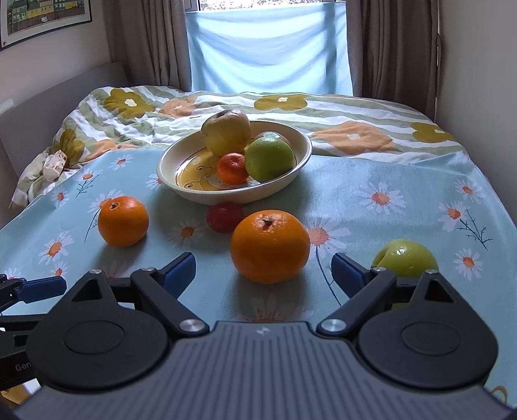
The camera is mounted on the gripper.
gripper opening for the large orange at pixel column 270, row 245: 6 cm
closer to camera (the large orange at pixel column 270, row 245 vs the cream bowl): the large orange
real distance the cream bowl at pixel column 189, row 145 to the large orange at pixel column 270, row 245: 25 cm
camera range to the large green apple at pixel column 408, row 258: 13 cm
